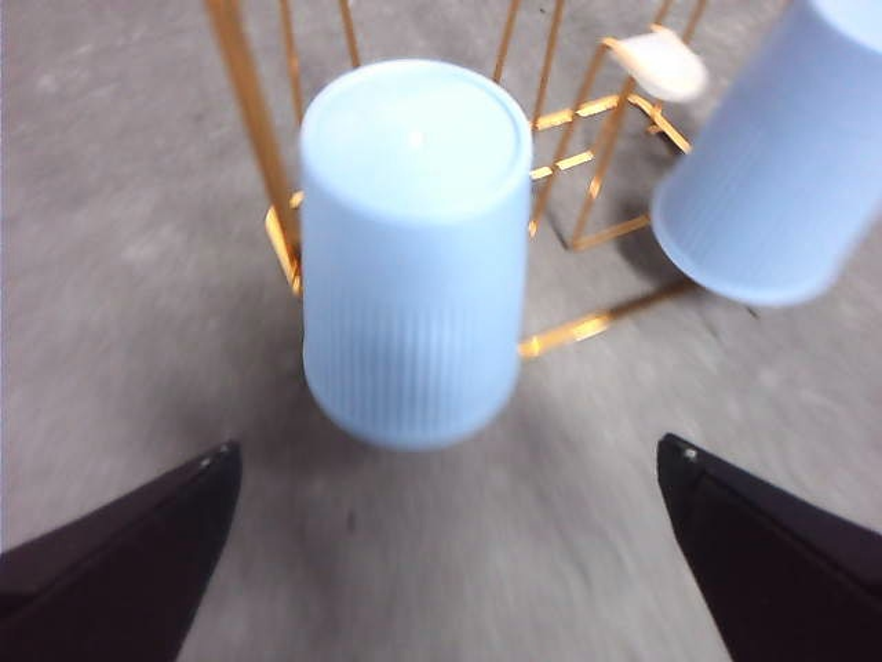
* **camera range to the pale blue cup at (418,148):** 15.2 centimetres
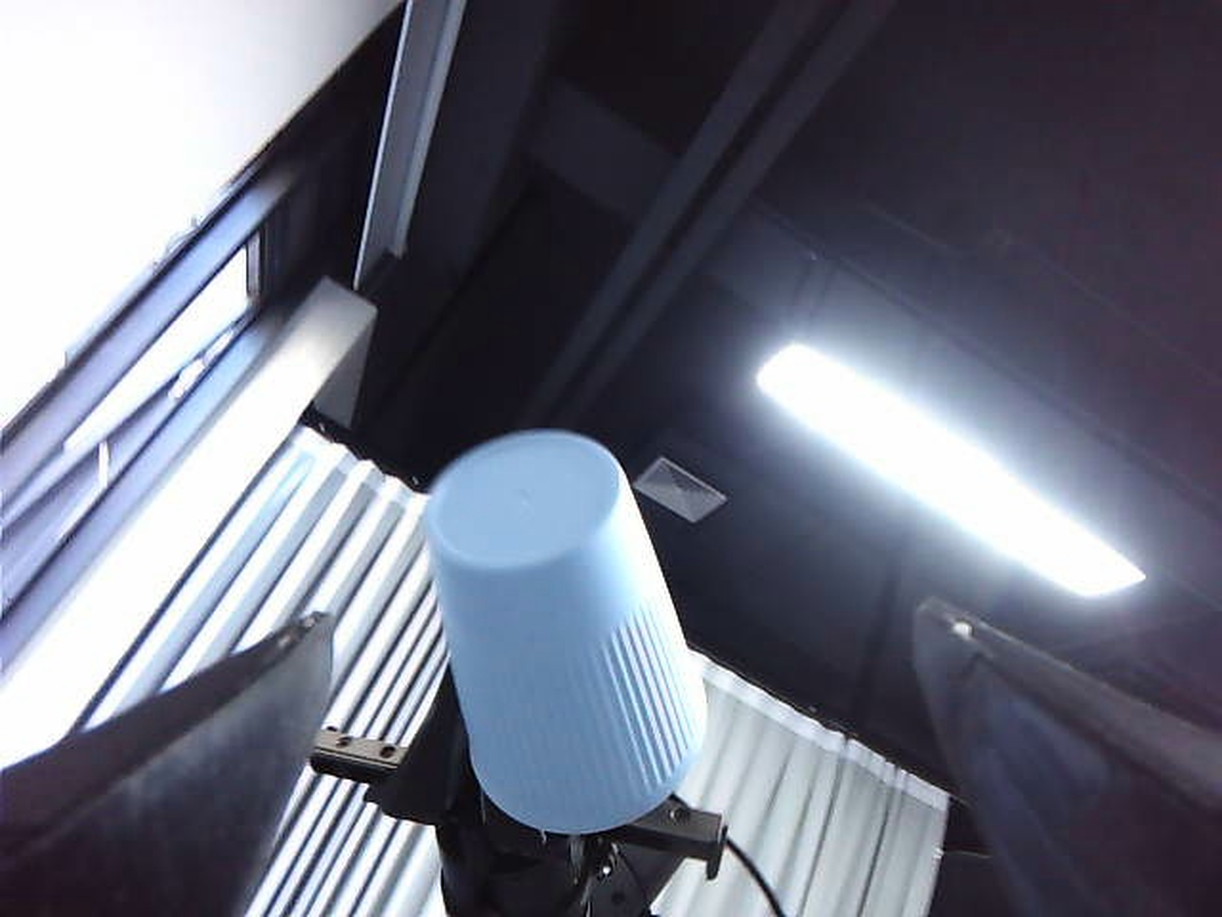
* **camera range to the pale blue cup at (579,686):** 24.4 centimetres
